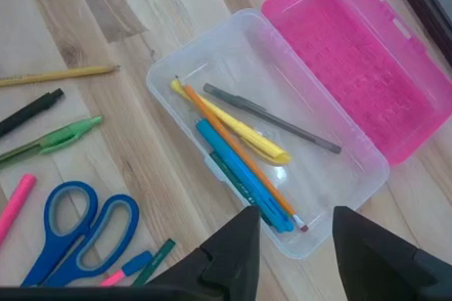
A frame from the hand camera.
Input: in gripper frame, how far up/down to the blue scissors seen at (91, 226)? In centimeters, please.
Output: 9.4cm down
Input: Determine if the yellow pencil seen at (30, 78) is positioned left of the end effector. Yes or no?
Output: yes
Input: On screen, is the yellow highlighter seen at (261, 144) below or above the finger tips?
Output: above
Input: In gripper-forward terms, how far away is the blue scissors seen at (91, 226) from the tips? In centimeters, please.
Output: 14.6cm
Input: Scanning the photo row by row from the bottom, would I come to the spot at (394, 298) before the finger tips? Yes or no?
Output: yes
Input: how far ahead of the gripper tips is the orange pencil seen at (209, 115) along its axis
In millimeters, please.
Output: 213mm
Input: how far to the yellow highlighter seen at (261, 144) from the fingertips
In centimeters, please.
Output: 21.2cm
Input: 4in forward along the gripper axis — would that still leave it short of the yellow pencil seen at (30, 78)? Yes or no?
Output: yes
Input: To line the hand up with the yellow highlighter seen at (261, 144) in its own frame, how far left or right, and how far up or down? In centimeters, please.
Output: 1.5cm to the left, 4.1cm down
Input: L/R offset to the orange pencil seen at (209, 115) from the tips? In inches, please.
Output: 2.5in to the left
